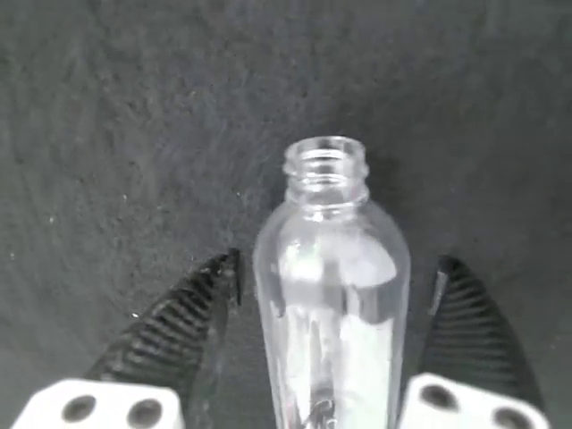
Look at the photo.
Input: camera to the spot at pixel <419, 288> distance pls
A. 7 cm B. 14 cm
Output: B.
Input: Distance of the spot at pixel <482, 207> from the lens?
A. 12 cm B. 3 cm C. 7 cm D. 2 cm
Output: A.
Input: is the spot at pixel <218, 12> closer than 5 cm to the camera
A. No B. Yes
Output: A.
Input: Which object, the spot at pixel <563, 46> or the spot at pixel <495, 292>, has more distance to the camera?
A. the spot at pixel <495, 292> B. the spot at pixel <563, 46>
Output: A.
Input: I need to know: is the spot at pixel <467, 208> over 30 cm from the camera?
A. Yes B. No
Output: B.
